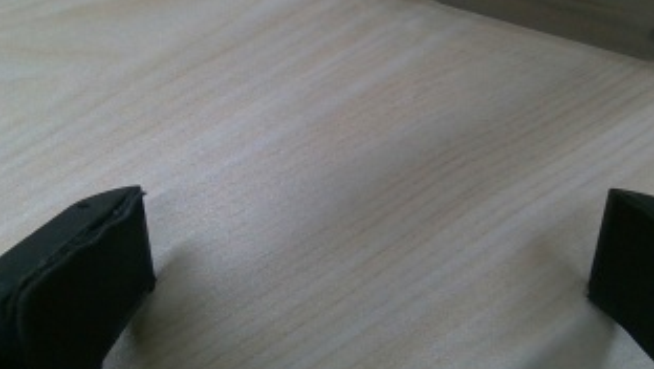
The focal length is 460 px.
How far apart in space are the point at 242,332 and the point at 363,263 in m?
0.030

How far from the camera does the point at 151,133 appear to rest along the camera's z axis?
0.116m

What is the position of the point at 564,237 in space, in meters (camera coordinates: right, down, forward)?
(0.055, 0.012, 0.103)

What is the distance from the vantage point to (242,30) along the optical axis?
0.428 feet

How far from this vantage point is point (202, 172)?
111 mm

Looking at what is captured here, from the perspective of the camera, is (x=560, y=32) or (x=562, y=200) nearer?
(x=562, y=200)

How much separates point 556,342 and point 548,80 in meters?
0.068

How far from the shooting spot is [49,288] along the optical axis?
61mm

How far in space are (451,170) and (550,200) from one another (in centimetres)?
2.4

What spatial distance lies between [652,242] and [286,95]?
86 millimetres

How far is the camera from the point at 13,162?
11.3cm

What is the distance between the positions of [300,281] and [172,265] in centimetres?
2.9

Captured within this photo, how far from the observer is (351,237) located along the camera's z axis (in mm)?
104

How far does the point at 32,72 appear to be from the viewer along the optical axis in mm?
125

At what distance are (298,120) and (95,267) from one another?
63mm

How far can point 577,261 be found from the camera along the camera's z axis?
10.1 cm

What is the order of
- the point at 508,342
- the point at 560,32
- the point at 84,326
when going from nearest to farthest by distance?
1. the point at 84,326
2. the point at 508,342
3. the point at 560,32

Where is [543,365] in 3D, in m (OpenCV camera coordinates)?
(0.044, 0.037, 0.092)

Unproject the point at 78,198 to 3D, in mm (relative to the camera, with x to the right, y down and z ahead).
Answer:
(-59, 3, 109)

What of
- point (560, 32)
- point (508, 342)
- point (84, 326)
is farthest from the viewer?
point (560, 32)

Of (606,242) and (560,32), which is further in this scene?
(560,32)

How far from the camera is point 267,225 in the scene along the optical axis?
106 millimetres
